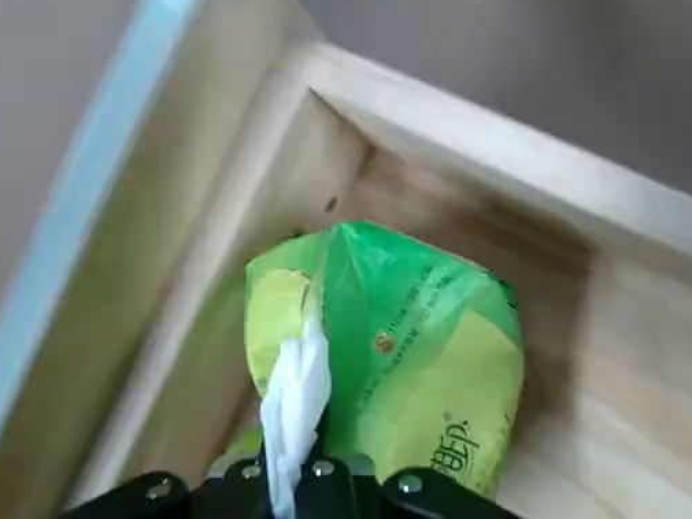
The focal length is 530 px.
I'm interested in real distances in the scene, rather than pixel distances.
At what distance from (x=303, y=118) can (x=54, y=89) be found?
0.468m

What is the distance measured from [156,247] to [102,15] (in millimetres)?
462

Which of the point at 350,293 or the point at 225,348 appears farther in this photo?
the point at 225,348

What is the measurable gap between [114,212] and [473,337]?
10.8 centimetres

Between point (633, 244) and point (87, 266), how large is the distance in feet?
0.506

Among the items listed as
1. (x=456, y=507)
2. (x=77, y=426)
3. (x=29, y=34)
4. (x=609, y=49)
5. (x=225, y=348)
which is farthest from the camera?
(x=29, y=34)

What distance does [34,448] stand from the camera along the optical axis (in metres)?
0.161

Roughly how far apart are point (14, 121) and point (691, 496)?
629 millimetres

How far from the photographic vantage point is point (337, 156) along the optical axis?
21.6cm

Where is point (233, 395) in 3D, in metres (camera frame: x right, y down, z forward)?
(-0.052, 0.063, 0.248)

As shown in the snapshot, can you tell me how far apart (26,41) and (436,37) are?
431 mm

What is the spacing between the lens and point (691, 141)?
36.5 centimetres

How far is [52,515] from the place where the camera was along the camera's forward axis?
0.190 meters

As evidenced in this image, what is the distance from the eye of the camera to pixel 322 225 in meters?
0.241

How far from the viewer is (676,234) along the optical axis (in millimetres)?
133

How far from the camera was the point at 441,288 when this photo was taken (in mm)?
161

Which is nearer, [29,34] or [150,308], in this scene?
[150,308]

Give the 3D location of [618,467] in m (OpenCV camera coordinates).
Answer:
(0.108, 0.082, 0.215)

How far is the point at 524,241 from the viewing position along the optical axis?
0.227 m

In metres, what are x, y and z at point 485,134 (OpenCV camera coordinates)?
(0.039, -0.035, 0.148)

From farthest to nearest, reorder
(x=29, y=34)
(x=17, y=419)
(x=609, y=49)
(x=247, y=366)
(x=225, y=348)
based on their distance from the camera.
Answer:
(x=29, y=34), (x=609, y=49), (x=247, y=366), (x=225, y=348), (x=17, y=419)

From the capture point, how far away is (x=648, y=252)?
159mm
